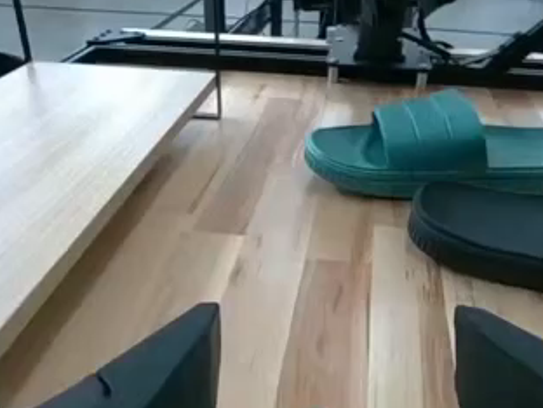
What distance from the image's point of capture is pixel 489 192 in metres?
0.405

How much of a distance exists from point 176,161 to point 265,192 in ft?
0.334

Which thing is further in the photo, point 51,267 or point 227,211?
point 227,211

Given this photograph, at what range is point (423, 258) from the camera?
0.386 metres

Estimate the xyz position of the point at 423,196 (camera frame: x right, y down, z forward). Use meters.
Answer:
(0.107, -0.005, 0.394)

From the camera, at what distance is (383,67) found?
71.3 cm

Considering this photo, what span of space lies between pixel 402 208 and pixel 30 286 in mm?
280

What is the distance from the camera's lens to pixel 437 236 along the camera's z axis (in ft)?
1.196

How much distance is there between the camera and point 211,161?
52.2cm

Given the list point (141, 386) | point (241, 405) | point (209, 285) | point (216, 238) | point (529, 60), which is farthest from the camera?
point (529, 60)

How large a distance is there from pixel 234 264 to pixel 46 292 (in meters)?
0.127

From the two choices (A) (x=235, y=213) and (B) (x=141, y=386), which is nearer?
(B) (x=141, y=386)

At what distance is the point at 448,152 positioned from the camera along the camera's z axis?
0.435 meters

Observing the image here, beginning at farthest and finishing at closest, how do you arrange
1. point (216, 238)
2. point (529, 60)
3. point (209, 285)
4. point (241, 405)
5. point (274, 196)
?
point (529, 60) → point (274, 196) → point (216, 238) → point (209, 285) → point (241, 405)

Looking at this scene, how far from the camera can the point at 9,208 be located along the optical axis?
35.5 cm

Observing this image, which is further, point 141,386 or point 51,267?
point 51,267

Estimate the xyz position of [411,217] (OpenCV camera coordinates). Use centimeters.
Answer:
(9.9, 0.9, 39.3)

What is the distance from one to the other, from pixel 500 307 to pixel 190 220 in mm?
227

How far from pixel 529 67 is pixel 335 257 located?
49.5 cm

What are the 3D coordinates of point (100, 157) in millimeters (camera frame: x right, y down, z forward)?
(-123, -33, 413)

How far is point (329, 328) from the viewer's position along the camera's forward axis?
0.326 meters

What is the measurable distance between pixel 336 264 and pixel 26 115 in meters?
0.291

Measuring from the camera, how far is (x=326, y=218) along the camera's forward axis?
433 millimetres
